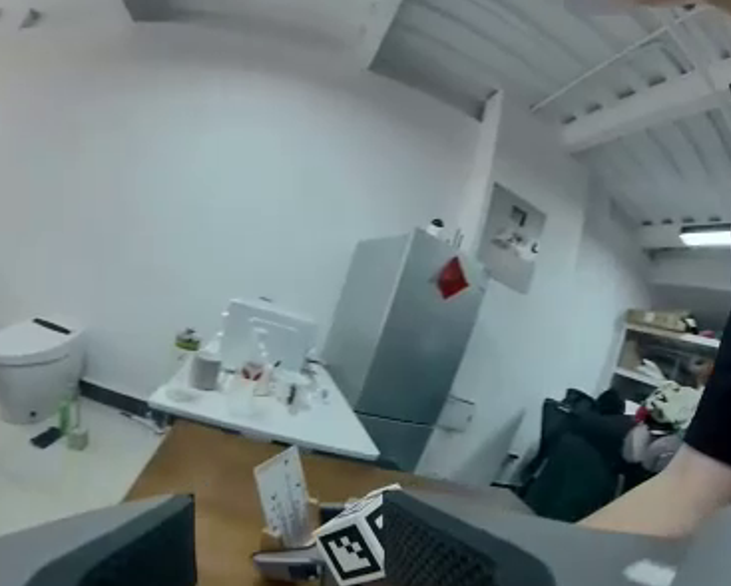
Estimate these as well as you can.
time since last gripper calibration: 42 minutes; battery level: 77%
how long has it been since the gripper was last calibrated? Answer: 42 minutes
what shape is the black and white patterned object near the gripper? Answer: it's shaped like a cube.
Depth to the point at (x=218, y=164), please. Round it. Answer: About 5 ft.
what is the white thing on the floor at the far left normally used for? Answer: it's a toilet, used for going to the bathroom.
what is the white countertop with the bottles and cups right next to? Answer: it's next to the tall grey fridge.
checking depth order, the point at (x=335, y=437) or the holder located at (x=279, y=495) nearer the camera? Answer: The holder located at (x=279, y=495), I think.
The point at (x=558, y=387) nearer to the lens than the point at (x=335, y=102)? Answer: no
